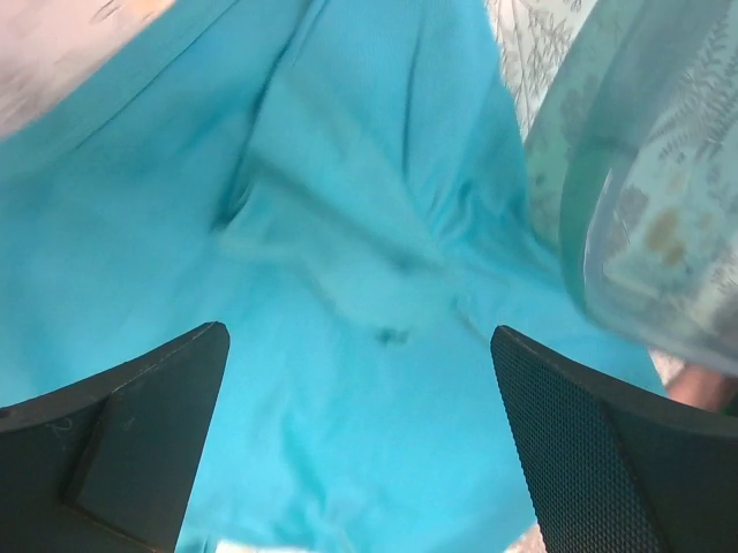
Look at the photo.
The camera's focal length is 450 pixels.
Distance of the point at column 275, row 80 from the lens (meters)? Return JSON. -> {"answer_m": 0.194}
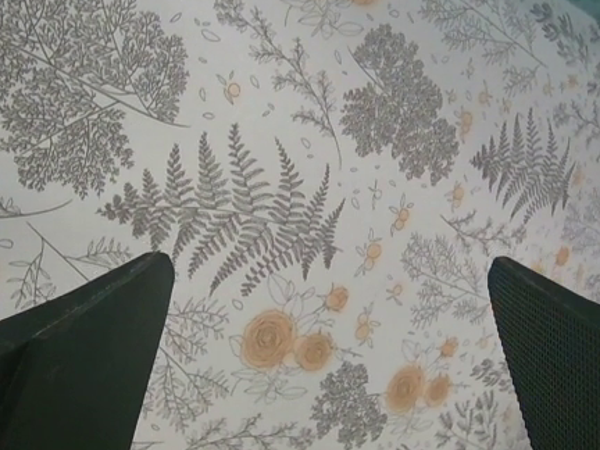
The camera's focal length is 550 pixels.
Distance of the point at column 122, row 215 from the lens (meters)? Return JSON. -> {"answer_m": 0.291}
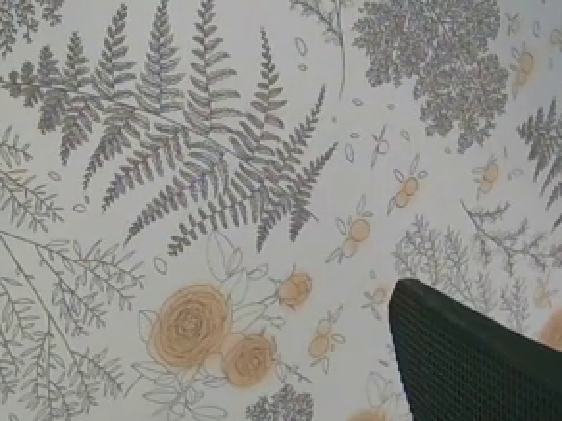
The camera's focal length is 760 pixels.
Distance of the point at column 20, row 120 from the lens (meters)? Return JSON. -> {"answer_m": 0.254}
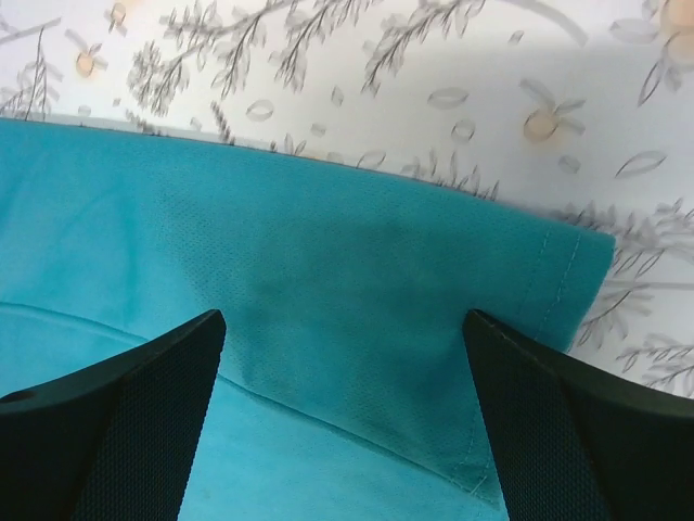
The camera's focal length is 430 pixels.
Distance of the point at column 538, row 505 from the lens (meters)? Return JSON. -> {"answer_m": 0.092}
